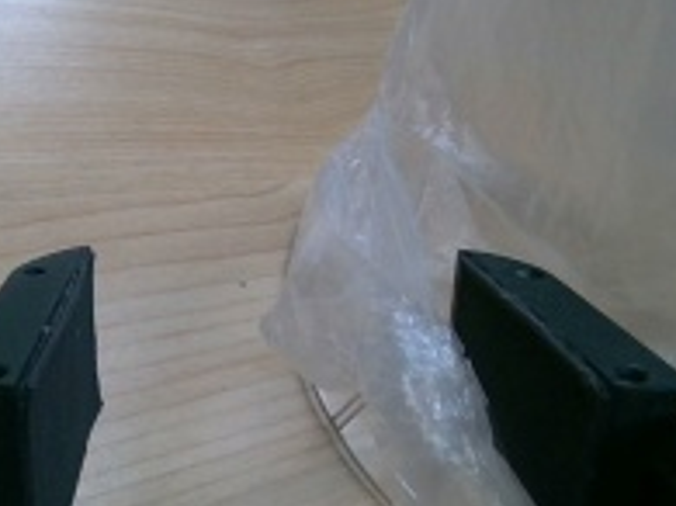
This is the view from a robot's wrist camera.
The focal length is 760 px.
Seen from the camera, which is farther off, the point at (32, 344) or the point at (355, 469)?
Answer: the point at (355, 469)
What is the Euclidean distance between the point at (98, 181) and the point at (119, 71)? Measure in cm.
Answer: 5 cm
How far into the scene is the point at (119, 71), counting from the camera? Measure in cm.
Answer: 22 cm
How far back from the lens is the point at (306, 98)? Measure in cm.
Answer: 25 cm
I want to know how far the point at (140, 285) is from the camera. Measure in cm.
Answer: 18 cm
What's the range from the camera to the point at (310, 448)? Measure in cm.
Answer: 18 cm
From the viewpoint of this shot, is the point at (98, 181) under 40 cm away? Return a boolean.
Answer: true
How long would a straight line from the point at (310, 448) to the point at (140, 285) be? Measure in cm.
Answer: 6 cm
